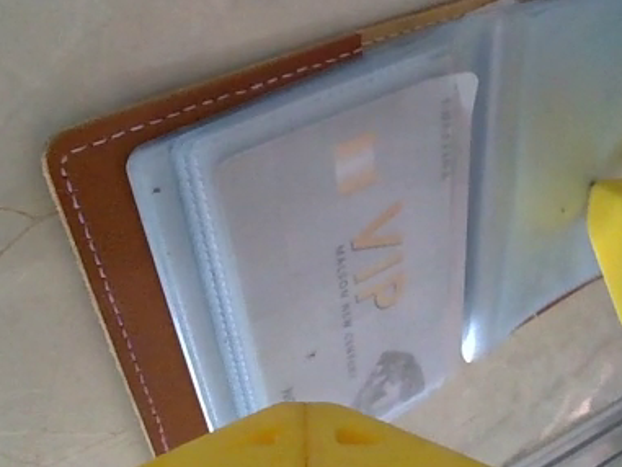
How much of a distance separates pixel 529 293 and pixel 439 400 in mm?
45

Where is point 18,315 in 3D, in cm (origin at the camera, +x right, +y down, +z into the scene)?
(-5.0, 1.4, 11.0)

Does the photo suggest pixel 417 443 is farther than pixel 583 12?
No

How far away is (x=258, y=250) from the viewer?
118 millimetres

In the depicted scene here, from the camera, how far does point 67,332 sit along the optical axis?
117 mm

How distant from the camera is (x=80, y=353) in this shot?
121 mm

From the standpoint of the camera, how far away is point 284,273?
12.5 centimetres

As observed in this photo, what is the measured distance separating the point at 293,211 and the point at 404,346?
0.188ft

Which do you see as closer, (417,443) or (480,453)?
(417,443)

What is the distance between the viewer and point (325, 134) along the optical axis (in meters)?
0.115

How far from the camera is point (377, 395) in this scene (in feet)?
0.534

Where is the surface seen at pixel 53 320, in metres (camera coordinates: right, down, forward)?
(-0.046, 0.015, 0.114)

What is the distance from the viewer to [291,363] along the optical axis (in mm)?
138

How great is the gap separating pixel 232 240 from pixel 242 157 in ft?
0.051

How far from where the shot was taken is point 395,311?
0.150 meters

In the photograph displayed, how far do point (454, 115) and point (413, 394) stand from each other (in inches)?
3.06

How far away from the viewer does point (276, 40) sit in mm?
108

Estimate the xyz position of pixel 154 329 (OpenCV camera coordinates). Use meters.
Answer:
(-0.029, 0.018, 0.119)

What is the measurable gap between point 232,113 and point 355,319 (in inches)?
2.30

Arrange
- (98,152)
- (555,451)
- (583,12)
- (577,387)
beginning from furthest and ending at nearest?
(555,451) → (577,387) → (583,12) → (98,152)

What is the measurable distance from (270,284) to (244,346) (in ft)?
0.047

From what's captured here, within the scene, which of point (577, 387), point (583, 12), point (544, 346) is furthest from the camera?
point (577, 387)

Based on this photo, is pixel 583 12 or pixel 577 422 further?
pixel 577 422
